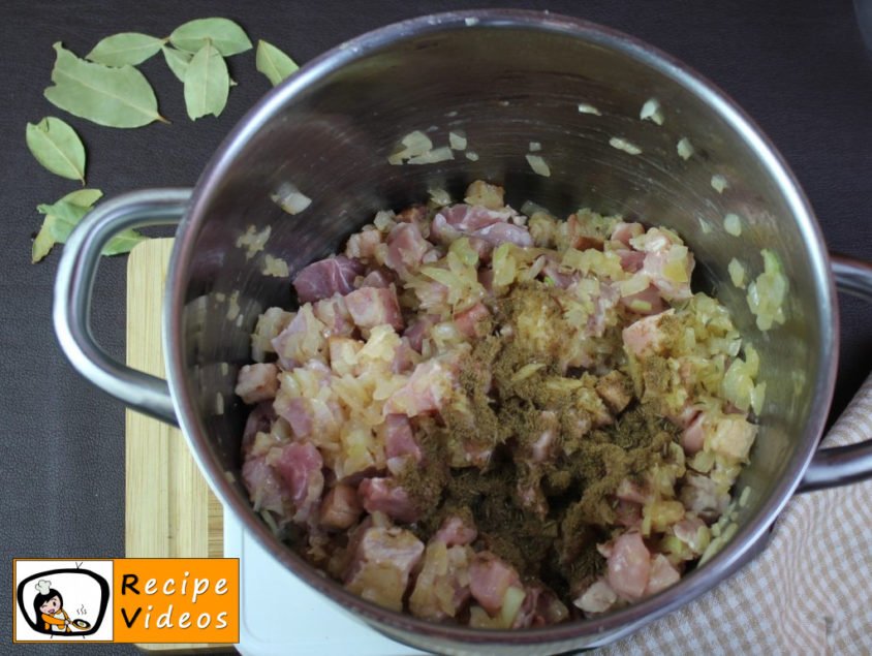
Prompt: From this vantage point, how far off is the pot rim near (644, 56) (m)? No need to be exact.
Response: It's about 0.45 m away.

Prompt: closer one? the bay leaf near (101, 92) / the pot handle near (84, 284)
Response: It looks like the pot handle is nearer.

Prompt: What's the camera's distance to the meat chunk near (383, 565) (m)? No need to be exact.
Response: 0.46 m or so.

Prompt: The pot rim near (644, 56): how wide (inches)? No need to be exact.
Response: 9 in

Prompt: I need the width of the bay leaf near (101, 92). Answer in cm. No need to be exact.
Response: Looks like 3 cm.

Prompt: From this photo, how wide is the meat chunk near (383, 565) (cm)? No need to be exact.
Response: Approximately 2 cm.

